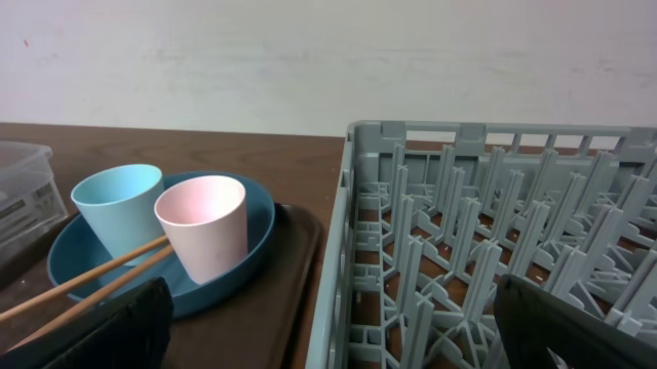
Estimate the pinkish-white cup's real width, not how big it looks in the image.
A. 0.022 metres
B. 0.066 metres
C. 0.038 metres
=> B
How far away does the pinkish-white cup sit from the point where this was shot?
A. 0.069 metres
B. 0.312 metres
C. 0.663 metres
D. 0.147 metres
=> B
For the log: distance between the pinkish-white cup at pixel [201, 205] and the plate at pixel [78, 252]?
A. 0.546 metres
B. 0.259 metres
C. 1.149 metres
D. 0.123 metres
=> D
